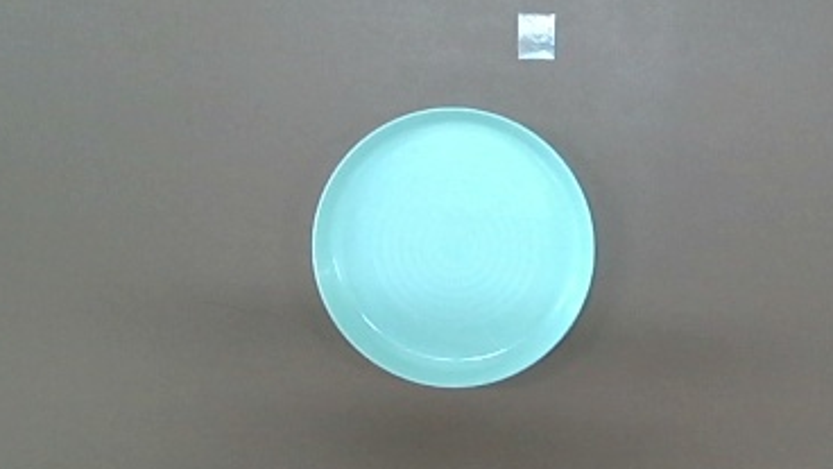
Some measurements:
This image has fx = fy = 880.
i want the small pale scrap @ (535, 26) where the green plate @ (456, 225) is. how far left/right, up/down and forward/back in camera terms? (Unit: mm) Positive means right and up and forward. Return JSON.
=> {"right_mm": -53, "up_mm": -130, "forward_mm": 13}
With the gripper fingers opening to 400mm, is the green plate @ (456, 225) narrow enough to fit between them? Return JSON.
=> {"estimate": true}
